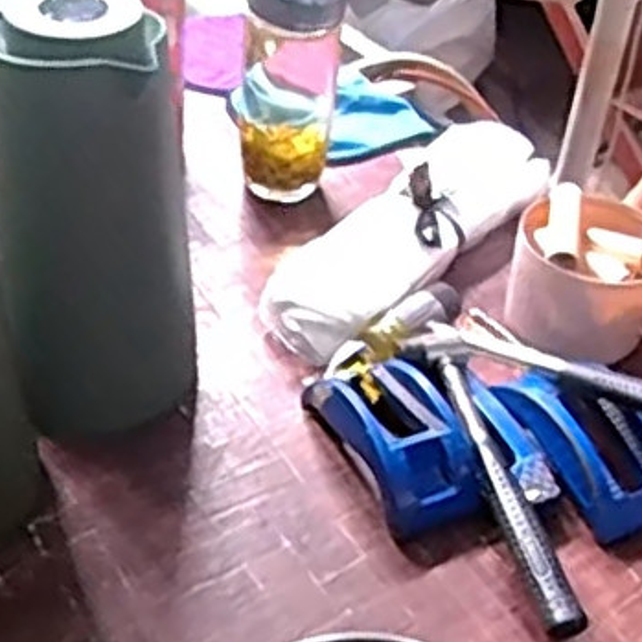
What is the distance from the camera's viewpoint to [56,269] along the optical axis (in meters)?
0.664

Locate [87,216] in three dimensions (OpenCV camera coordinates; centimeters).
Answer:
(-13.9, -6.2, 66.0)

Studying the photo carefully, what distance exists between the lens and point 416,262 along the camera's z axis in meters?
0.809

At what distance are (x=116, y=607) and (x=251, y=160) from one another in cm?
41.6

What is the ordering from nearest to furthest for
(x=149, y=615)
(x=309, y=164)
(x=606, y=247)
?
(x=149, y=615)
(x=606, y=247)
(x=309, y=164)

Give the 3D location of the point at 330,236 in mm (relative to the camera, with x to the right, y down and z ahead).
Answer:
(7, -63, 832)

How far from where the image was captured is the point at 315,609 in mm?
607

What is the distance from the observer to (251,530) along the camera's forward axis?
2.120ft

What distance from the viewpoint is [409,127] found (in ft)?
3.394

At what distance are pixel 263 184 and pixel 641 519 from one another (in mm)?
416

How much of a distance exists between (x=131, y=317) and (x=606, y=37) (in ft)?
2.656

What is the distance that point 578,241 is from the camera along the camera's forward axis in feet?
2.536

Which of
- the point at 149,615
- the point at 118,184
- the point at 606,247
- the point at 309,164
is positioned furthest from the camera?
the point at 309,164

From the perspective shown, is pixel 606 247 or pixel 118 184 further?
pixel 606 247

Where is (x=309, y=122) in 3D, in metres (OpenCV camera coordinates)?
(-0.009, -0.163, 0.909)

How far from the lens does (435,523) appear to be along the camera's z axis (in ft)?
2.167

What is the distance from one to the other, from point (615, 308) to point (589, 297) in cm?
2.1

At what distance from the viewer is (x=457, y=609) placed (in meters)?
0.618

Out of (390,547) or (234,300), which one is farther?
(234,300)

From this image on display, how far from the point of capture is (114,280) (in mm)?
680

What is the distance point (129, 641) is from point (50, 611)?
4.7 centimetres

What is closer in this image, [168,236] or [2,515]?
[2,515]

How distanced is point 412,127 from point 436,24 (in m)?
1.548
